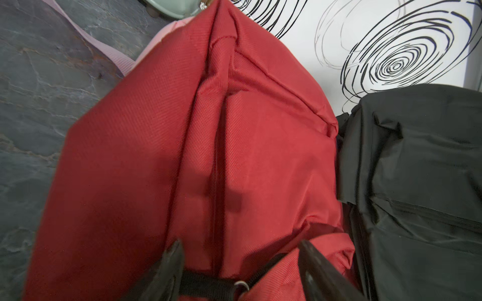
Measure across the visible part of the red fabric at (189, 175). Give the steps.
True span ≈ 13.7 cm
Endpoints: (189, 23), (189, 268)
Apparent span = 268 - 23 = 245 px
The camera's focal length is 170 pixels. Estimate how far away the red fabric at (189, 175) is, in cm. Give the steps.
Distance from the camera = focal length * true span / apparent span = 170 * 13.7 / 245 = 9.5 cm
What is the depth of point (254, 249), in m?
0.123
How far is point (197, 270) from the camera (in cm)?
10.0
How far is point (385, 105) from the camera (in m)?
0.263
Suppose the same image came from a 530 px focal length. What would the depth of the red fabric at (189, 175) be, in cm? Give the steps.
Distance from the camera = focal length * true span / apparent span = 530 * 13.7 / 245 = 29.6 cm
